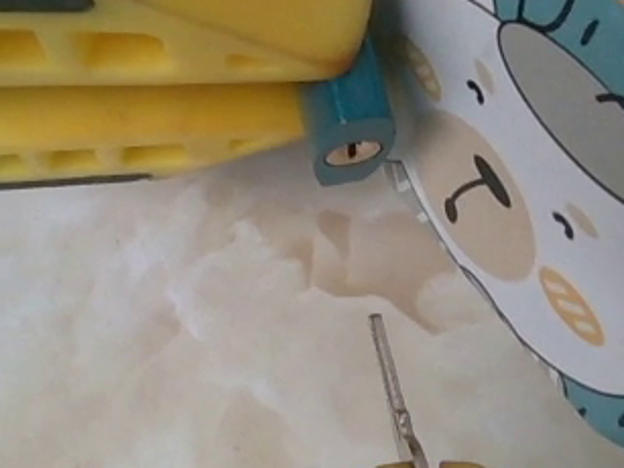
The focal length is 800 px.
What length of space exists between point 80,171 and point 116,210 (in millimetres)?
95

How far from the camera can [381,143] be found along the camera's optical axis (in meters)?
0.111

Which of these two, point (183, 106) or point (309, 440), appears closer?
point (183, 106)

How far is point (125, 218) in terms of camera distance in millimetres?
226

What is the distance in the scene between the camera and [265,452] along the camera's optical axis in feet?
0.578

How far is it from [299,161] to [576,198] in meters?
0.132

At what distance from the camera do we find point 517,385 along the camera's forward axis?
163 mm

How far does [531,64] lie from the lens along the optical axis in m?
0.085

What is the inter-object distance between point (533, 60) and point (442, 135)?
2.9cm

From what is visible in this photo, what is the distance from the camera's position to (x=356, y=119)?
0.103 m

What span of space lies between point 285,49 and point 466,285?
9.8cm

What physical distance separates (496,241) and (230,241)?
0.363ft

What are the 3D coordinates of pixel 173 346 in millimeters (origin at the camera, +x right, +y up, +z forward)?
(-33, -27, 199)

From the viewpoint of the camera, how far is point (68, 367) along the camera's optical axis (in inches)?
8.17

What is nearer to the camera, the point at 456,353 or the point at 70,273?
the point at 456,353

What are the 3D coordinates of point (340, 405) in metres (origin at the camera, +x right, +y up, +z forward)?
(0.007, -0.037, 0.175)

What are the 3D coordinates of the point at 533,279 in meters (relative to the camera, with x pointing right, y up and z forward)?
(0.029, -0.006, 0.103)

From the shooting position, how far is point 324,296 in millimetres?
191

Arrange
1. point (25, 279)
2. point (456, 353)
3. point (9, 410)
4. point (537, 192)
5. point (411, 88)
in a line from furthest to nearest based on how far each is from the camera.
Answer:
point (25, 279) > point (9, 410) > point (456, 353) > point (411, 88) > point (537, 192)

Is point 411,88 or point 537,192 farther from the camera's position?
point 411,88

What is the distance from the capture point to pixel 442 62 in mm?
104

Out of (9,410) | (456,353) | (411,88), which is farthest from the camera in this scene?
(9,410)
